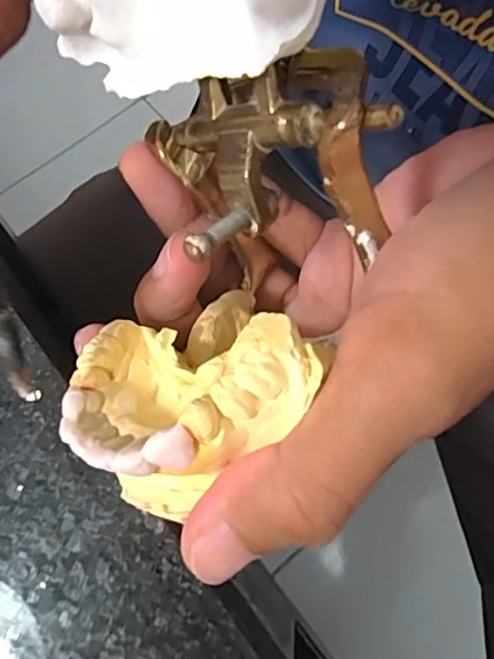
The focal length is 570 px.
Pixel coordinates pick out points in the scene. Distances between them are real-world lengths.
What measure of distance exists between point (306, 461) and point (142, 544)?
0.055 metres

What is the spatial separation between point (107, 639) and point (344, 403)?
0.256 feet

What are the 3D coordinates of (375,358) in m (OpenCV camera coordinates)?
(0.023, 0.004, 0.104)

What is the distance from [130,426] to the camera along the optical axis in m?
0.122

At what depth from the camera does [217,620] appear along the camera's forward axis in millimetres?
135

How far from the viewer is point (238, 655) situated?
13.2 cm

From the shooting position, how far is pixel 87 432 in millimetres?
120

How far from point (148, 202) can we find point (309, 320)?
58mm

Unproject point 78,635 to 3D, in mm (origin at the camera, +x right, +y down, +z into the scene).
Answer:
(-37, 65, 136)

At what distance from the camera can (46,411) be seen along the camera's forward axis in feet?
0.495

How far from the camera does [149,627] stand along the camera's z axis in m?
0.135

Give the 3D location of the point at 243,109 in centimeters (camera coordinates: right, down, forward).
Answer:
(-0.1, -5.1, 12.6)

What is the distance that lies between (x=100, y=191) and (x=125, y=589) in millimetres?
129

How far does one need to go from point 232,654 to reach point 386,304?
0.083 metres

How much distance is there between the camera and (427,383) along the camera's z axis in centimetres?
10.1

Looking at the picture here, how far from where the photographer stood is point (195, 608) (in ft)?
0.444

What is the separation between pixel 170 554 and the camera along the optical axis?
0.139m
